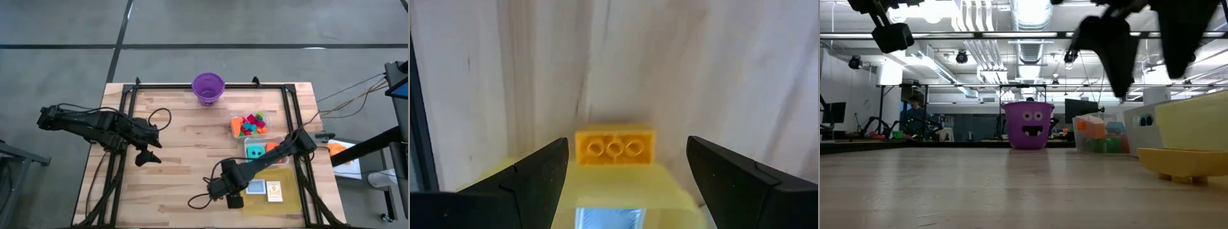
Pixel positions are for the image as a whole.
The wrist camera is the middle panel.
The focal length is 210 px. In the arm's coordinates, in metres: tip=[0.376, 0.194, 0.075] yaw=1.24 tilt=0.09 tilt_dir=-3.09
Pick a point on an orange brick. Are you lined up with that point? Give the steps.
Orange brick: at (615, 147)
Spot straight below the gripper: (628, 111)
Error right in the image ≈ -0.011 m
Error up in the image ≈ -0.026 m
Image right, in the arm's axes = (cos(yaw), sin(yaw)) = (cos(1.24), sin(1.24)) = (0.325, 0.946)
Image up, in the arm's axes = (-sin(yaw), cos(yaw)) = (-0.946, 0.325)
Move = error right × image right + error up × image up = -0.011 × (0.325, 0.946) + (-0.026) × (-0.946, 0.325) = (0.021, -0.019) m
Goal = tip + move = (0.376, 0.194) + (0.021, -0.019) = (0.397, 0.175) m
Length of the move = √(0.021² + (-0.019)²) = 0.028 m
Lined up (within 0.02 m)? 0.028 ≥ 0.02, so no
